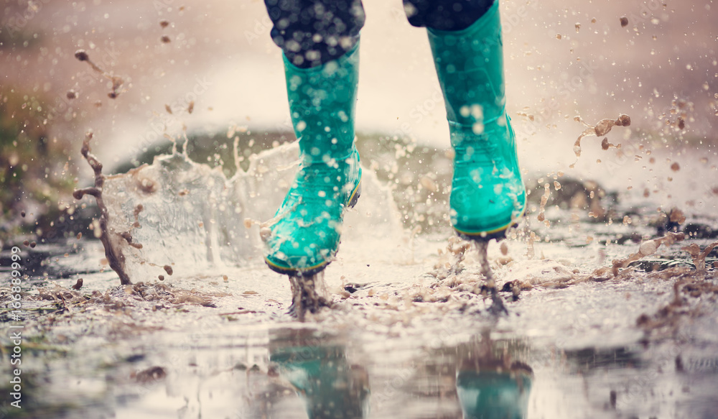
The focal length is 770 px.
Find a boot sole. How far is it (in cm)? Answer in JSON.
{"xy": [322, 264], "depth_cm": 81.8}
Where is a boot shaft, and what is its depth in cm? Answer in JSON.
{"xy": [324, 106], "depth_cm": 82.8}
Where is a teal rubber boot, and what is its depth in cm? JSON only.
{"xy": [319, 166], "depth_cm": 86.2}
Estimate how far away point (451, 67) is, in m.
0.784
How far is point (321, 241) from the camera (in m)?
0.824
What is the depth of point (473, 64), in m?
0.777
